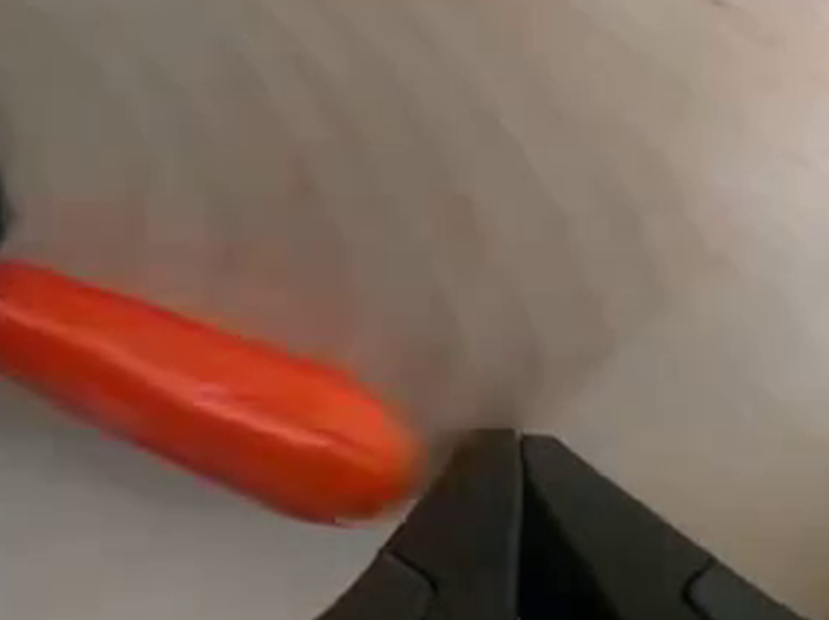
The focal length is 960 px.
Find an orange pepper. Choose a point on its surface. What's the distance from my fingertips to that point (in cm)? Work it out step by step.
Where the fingertips would meet: at (526, 470), depth ≈ 10.9 cm
Orange pepper: at (236, 406), depth ≈ 9.0 cm
Forward = object depth - fingertip depth = 9.0 - 10.9 = -1.9 cm
Right of the fingertips ≈ -2.9 cm
Down from the fingertips ≈ -0.9 cm
Total distance = sqrt(forward^2 + right^2 + down^2) = sqrt((-1.9)^2 + (-2.9)^2 + (-0.9)^2) = 3.6 cm
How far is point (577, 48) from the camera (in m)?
0.09
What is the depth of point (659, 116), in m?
0.09
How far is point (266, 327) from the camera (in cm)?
9.8
